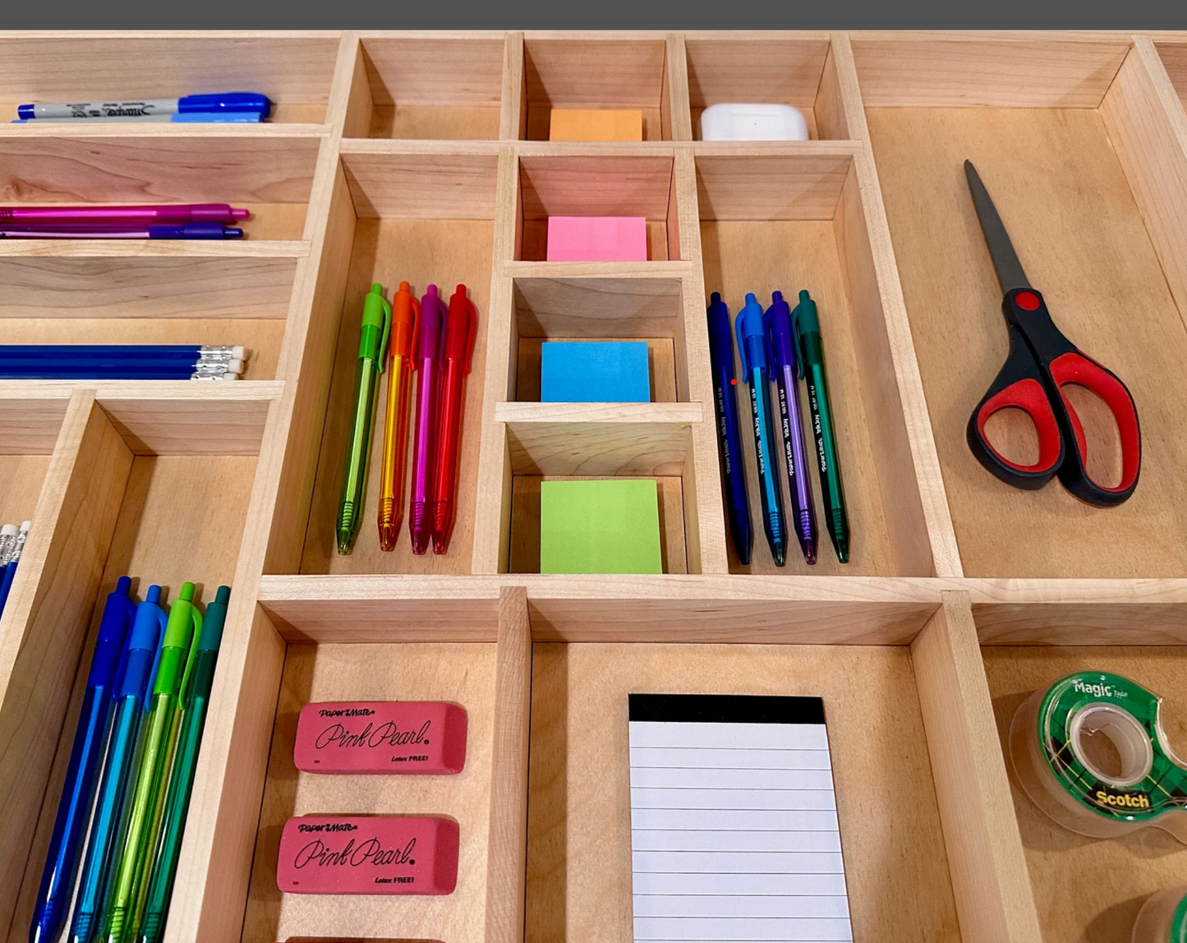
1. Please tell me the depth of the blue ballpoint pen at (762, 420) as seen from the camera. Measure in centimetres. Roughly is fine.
57 cm
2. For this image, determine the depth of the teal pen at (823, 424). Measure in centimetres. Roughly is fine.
57 cm
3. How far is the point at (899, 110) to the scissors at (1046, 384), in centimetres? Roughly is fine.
22 cm
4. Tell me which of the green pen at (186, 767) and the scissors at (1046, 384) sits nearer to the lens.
the green pen
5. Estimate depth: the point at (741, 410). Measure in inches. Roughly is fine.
23 in
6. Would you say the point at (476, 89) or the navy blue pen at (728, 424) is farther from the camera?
the point at (476, 89)
